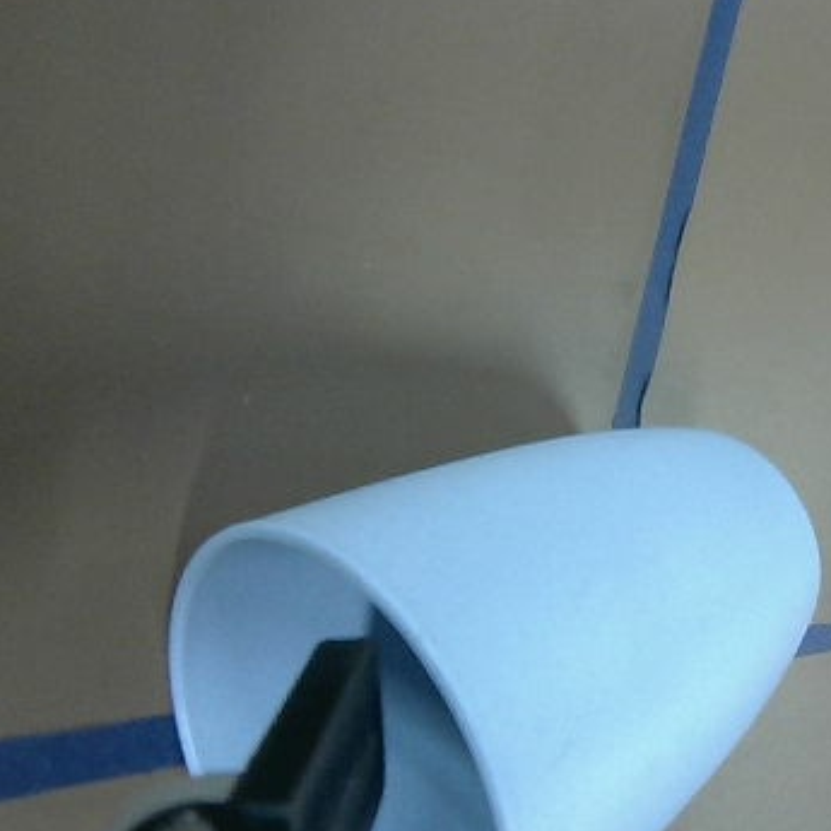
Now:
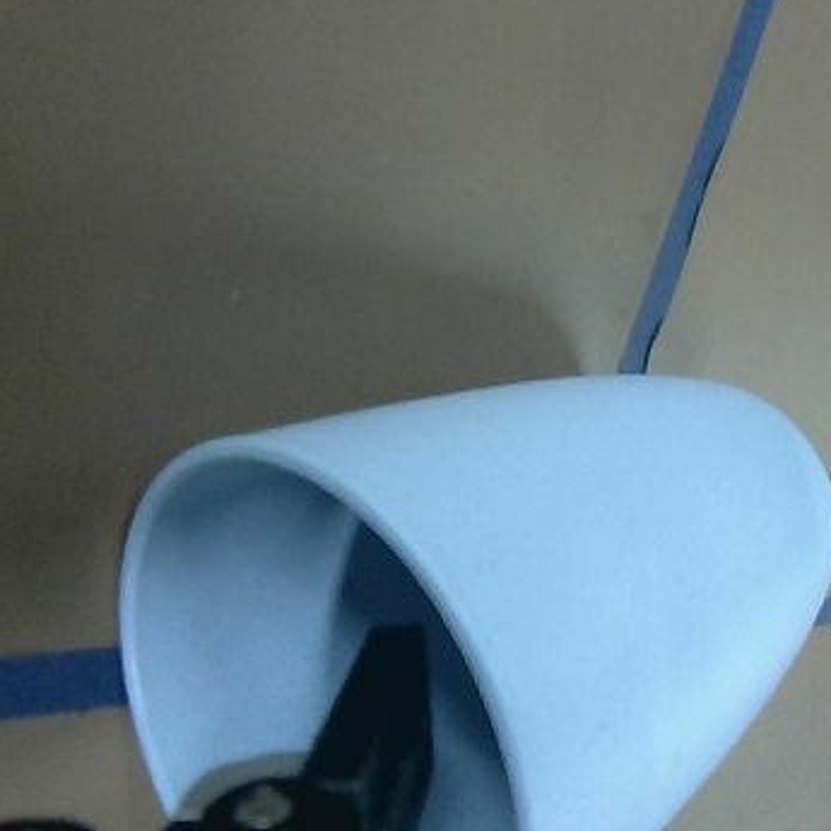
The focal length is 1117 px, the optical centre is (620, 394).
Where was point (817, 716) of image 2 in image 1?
out of view
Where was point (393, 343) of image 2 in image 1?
[394, 424]
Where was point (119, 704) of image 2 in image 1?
[178, 764]
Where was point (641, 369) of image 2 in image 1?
[633, 423]
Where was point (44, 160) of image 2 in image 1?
[71, 307]
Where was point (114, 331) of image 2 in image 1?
[143, 442]
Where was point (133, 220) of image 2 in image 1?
[151, 347]
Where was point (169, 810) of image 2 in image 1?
out of view
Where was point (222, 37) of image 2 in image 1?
[212, 184]
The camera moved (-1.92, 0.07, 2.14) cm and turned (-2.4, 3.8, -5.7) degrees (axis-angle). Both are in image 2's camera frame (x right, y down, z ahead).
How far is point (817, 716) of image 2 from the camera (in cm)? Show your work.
Match in image 1: out of view, so can't triangulate
Depth ≈ 38.5 cm
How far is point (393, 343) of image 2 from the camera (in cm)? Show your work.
Match in image 1: (394, 424)
Lens distortion: small
Without the rotation = (394, 424) rotated by (2.4, -3.8, 5.7) degrees = (316, 351)
Disparity in x = 316 − 393 = -77 px
Pixels from centre = 316 − 620 = -304 px
Depth = (focal length × move right − pixels from centre × move ahead) ÷ disparity = (1117 × (-1.92) − (-304) × 2.14) ÷ (-77) = (-2144.64 − (-650.56)) ÷ (-77) = -1494.08 ÷ (-77) = 19.4 cm
